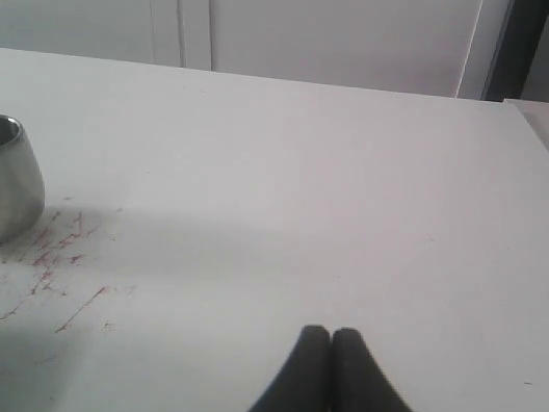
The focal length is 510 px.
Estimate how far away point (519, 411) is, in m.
0.321
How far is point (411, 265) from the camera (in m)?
0.426
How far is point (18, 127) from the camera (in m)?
0.376
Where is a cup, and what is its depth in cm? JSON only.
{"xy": [16, 177], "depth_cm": 36.6}
